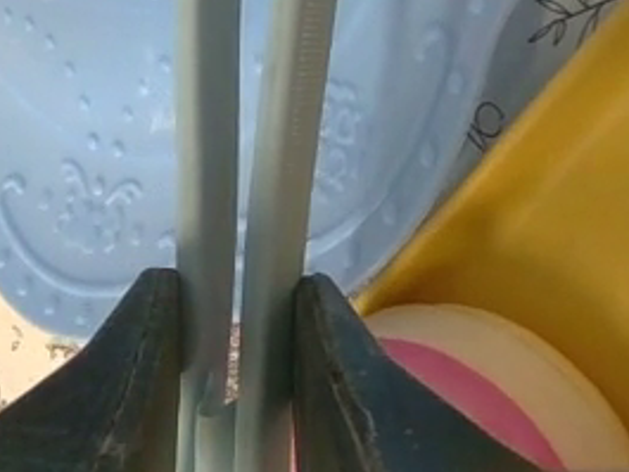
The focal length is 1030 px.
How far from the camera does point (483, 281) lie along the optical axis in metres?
0.186

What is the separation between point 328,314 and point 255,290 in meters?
0.020

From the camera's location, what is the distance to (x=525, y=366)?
6.55 inches

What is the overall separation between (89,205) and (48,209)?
0.60 inches

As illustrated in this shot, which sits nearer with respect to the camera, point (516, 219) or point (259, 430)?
point (259, 430)

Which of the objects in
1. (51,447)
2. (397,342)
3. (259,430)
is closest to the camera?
(51,447)

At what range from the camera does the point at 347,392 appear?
97 mm

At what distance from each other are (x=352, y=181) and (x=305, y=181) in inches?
1.95

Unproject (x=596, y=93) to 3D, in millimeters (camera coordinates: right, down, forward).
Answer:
(43, -22, 159)

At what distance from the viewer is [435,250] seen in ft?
0.593

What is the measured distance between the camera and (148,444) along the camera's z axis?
0.274 ft

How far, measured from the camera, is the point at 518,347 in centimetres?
16.9

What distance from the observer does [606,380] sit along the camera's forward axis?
0.177 m

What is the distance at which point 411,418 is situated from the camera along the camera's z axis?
91mm

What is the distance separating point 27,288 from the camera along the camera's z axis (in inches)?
10.07

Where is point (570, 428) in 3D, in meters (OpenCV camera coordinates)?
(0.039, 0.029, 0.162)

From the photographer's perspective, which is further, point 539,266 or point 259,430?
point 539,266

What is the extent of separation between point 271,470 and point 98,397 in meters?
0.055

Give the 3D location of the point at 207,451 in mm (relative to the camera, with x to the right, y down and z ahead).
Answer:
(-15, 29, 141)

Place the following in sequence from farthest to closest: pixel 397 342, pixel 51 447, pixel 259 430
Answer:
pixel 397 342, pixel 259 430, pixel 51 447

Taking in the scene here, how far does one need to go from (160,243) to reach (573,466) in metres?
0.109
